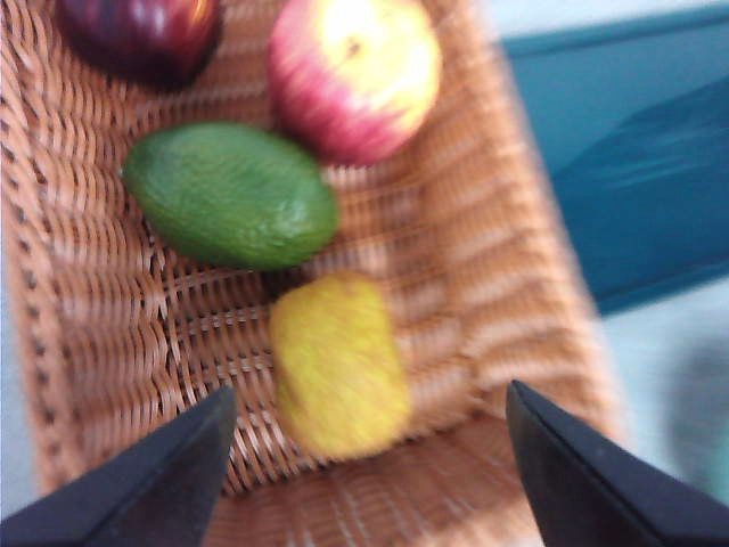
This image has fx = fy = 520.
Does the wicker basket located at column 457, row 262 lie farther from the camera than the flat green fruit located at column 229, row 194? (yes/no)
yes
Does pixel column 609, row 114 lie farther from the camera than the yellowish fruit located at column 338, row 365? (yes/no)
yes
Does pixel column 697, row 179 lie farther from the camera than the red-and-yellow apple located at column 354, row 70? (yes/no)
yes
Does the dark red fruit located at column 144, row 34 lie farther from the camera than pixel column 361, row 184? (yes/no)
no
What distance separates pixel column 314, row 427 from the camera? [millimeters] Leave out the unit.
187
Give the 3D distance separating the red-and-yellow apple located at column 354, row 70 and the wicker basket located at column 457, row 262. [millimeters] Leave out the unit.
97
